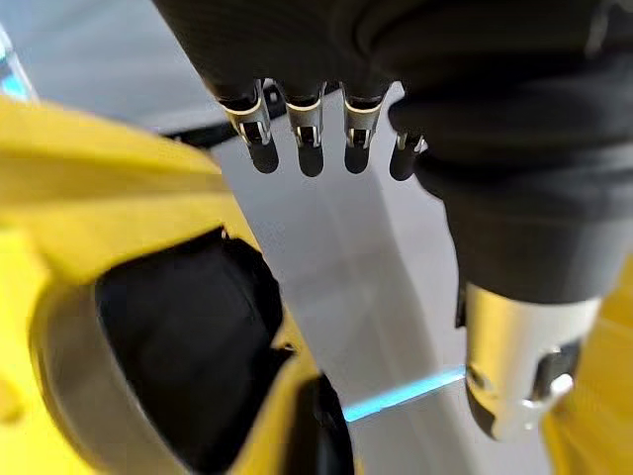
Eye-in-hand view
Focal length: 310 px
The spot at x=471, y=401 — depth (cm)? A rough figure will do. Say it as you would aloud.
Answer:
nine centimetres
Order the spot at x=0, y=276 and the spot at x=231, y=46 by distance to the camera: which is closest?
Answer:
the spot at x=231, y=46
What's the distance to the spot at x=91, y=287 from the camera position (cm)? A rough figure will do. Say it as you would aloud.
Answer:
fifteen centimetres
camera to the spot at x=42, y=202 distance pls
(Unit: cm) A rough figure will do. Say it as you would aloud.
Answer:
sixteen centimetres
